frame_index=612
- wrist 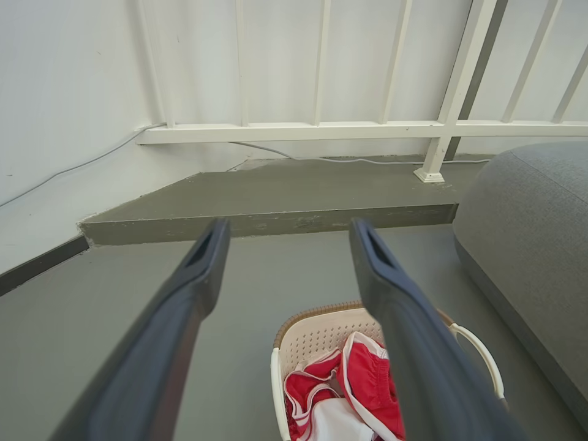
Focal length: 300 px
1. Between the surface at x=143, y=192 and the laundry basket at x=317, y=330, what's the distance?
0.63 meters
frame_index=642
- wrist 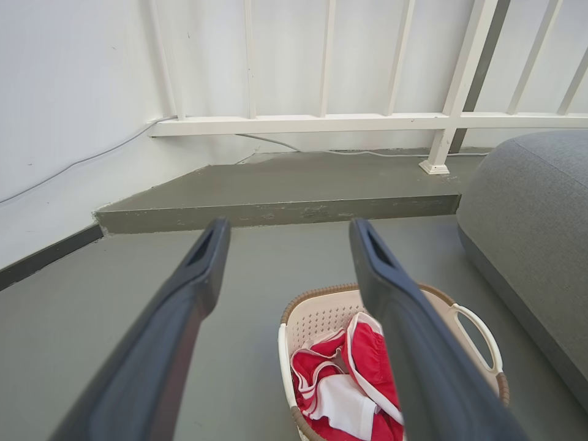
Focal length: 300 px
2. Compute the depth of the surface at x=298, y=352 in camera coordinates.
0.52 meters
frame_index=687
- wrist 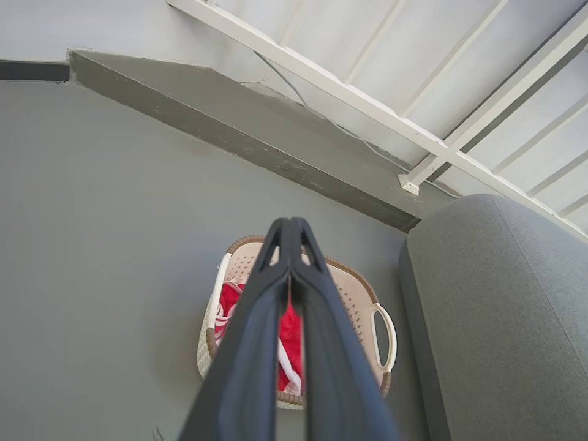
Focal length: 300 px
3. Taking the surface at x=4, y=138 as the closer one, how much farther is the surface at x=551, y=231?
0.10 meters
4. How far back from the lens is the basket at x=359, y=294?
0.55 meters
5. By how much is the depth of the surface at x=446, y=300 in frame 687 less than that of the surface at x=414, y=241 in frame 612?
0.24 meters
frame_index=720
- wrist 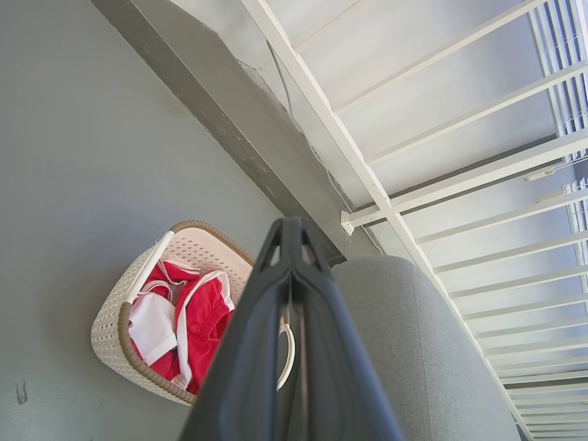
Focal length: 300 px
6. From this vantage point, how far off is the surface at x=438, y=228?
1.26 meters
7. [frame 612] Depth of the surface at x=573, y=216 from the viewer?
0.45 meters
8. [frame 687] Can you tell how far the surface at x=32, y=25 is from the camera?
0.53 meters
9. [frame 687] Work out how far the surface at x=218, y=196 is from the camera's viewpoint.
0.69 meters
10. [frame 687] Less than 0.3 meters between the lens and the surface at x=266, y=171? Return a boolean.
false
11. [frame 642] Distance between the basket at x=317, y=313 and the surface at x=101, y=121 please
0.65 meters
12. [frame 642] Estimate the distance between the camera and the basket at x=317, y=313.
0.51 meters
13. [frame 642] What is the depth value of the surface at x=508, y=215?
0.57 meters
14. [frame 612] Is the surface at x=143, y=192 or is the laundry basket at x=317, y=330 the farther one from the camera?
the surface at x=143, y=192
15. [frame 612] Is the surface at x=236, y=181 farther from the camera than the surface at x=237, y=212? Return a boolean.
true
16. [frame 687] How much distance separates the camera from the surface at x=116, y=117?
0.67 meters
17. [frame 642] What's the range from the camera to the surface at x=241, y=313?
0.62 meters
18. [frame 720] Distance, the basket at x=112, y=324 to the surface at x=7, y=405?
0.15 meters
